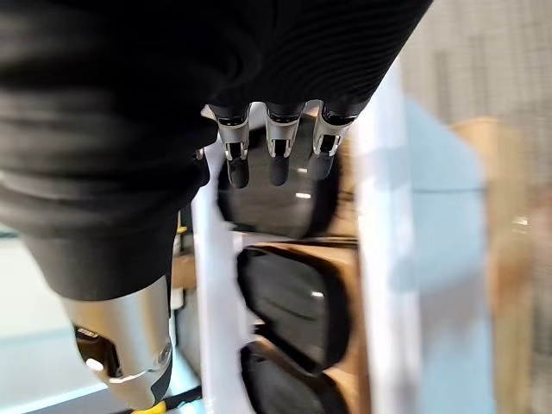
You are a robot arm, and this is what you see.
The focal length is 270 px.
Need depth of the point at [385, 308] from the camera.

About 22.1 cm.

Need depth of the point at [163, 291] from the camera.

About 7.4 cm.

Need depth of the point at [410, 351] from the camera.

About 22.1 cm.

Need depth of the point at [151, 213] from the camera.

About 5.6 cm.

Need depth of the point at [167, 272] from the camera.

About 7.2 cm.

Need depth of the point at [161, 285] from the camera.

About 7.2 cm.

